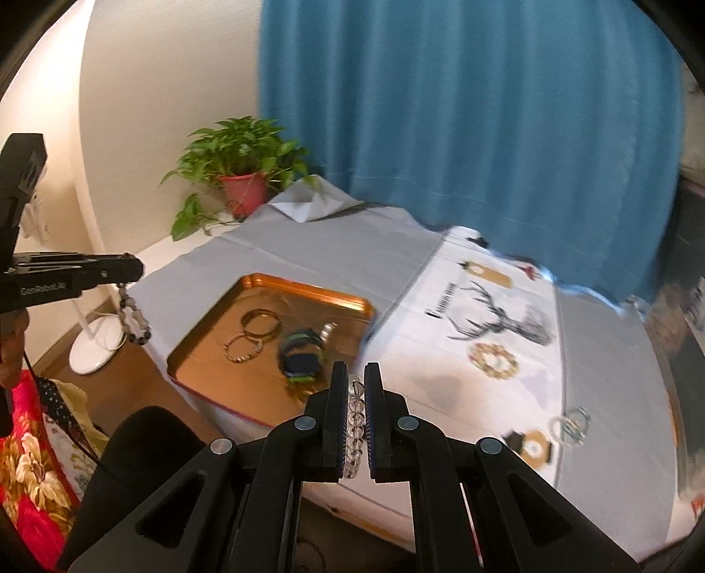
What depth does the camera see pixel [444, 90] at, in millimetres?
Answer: The depth is 474 mm.
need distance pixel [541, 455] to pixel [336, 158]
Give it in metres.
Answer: Roughly 0.82 m.
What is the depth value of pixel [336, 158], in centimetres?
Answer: Depth: 71 cm.
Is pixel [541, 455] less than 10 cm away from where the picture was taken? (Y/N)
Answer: N.
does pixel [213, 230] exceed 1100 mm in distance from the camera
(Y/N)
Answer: N.
